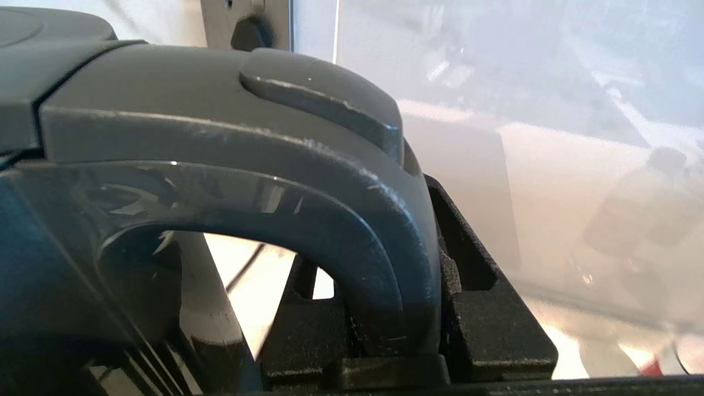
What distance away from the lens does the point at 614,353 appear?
39.4cm

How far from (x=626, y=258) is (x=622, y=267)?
11mm

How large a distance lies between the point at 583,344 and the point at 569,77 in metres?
0.31

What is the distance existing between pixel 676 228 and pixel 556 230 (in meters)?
0.09

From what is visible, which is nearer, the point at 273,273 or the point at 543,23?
the point at 543,23

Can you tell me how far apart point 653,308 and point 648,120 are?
0.22m

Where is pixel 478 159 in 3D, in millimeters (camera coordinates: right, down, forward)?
(114, -36, 324)

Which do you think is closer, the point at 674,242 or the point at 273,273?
the point at 674,242

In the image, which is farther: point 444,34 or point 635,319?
point 635,319

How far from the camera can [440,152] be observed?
1.087 ft

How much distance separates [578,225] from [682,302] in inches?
5.44

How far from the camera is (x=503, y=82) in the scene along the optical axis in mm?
279

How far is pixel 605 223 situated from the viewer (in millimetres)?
324

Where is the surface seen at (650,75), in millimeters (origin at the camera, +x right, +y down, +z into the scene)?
(210, -88, 248)

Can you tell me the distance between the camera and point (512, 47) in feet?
0.86

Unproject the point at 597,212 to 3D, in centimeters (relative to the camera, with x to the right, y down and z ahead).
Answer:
(22.2, 1.2, 32.0)

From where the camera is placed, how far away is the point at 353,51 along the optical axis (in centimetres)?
29.9

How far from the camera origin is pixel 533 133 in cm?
29.6

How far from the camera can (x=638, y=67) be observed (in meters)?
0.25

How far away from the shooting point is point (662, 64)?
0.24m

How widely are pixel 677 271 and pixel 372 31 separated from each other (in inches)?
14.12
